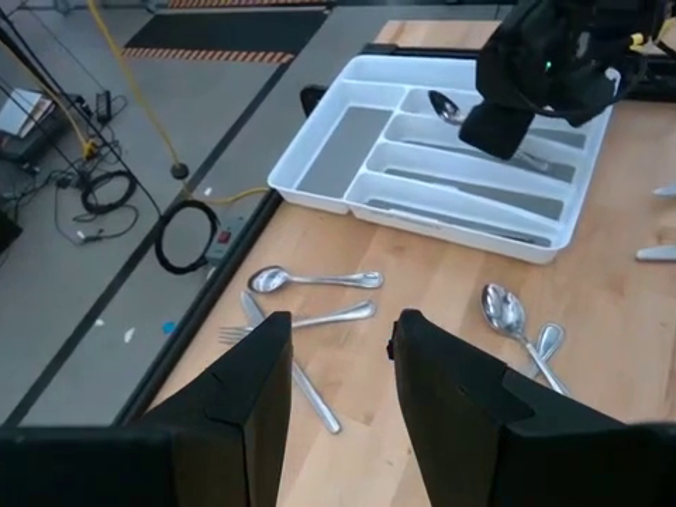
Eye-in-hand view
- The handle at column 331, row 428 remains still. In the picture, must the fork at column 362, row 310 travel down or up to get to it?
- Down.
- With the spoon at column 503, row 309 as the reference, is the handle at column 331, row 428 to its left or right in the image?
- Left.
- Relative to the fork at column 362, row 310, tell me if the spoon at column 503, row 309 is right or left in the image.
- Right.
